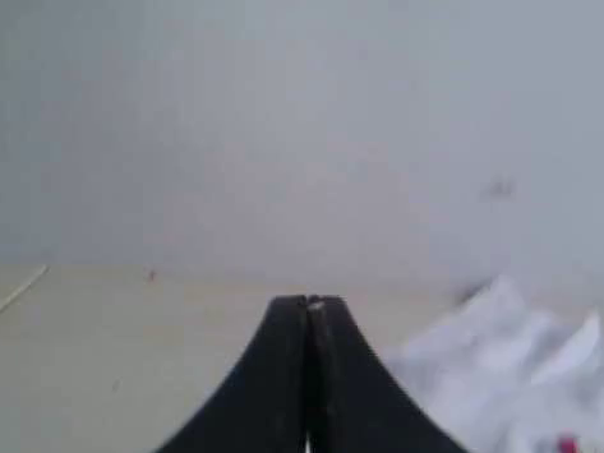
**Question:** What distance separates the point at x=528, y=50 from the camera, in meters? Just the number.
**Answer:** 0.567

**Question:** If you measured straight from the point at x=368, y=130 to the point at x=162, y=15 with a ruler, what would you get, in meters? Just the number.
**Answer:** 0.225

**Question:** distance the point at x=522, y=3 and the point at x=227, y=209
I need it in meters. Just the number.
**Answer:** 0.350

**Question:** Tell me which of the point at x=227, y=209 and the point at x=522, y=3 is more distant from the lens.
**Answer:** point at x=227, y=209

**Question:** Which one's nearer, the point at x=162, y=15 or the point at x=305, y=334?
**Answer:** point at x=305, y=334

**Question:** distance from camera to the point at x=368, y=130, in meters? Just the number.
**Answer:** 0.614

